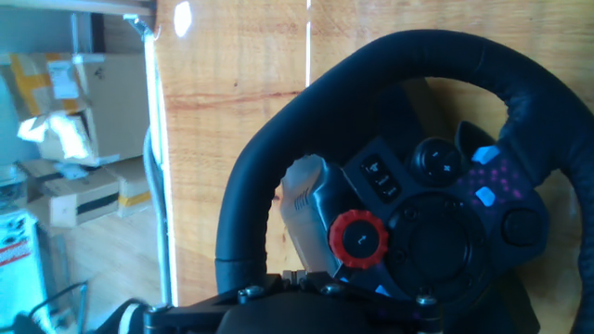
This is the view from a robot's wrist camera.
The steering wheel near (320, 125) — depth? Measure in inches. It's roughly 9.9 in from the lens.
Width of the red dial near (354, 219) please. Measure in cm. About 3.6 cm across.
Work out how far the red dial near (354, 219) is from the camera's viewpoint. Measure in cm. The red dial near (354, 219) sits about 26.3 cm away.
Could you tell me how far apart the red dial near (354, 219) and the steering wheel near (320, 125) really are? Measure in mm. About 63 mm apart.
